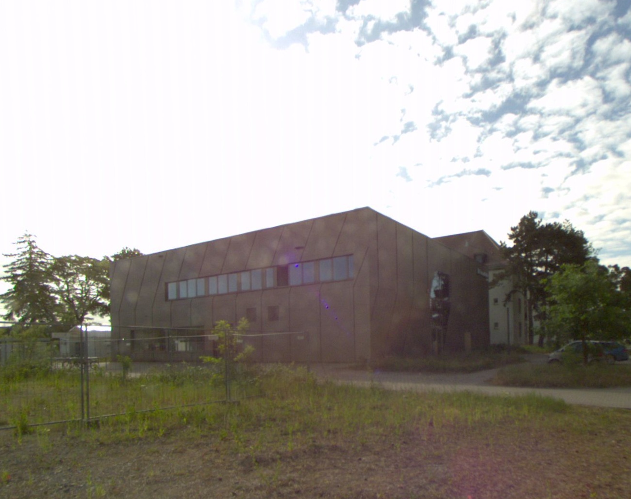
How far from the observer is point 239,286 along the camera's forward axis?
35270 mm

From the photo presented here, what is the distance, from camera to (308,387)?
12.8 metres

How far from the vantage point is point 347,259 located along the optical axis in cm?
2940

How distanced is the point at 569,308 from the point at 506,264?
45475 millimetres

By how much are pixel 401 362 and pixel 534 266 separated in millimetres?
38436

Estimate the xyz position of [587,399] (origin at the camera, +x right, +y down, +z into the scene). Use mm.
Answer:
(7114, 3805, 10301)

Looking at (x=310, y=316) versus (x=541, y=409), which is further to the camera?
(x=310, y=316)

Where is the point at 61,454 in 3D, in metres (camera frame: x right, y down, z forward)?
(-3.86, 3.11, 6.61)

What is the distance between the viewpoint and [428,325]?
34.4 meters

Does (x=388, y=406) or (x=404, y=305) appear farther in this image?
(x=404, y=305)

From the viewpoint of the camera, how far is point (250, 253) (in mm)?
34870

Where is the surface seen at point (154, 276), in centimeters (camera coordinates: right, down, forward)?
(-1446, 270, 4208)

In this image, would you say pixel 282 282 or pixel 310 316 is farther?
pixel 282 282

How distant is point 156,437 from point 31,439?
199cm

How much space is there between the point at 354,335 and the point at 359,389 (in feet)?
54.1

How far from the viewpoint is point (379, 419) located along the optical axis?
8.55 meters

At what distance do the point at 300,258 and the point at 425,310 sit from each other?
10917mm

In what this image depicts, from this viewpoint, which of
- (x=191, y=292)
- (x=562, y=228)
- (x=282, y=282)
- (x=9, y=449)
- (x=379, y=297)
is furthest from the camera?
(x=562, y=228)

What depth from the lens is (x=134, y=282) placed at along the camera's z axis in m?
43.7

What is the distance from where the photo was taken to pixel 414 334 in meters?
32.1

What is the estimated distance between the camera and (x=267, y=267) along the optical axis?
33.6 m

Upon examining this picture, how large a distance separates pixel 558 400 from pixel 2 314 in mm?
96184

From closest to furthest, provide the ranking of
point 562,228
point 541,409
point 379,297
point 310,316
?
point 541,409, point 379,297, point 310,316, point 562,228
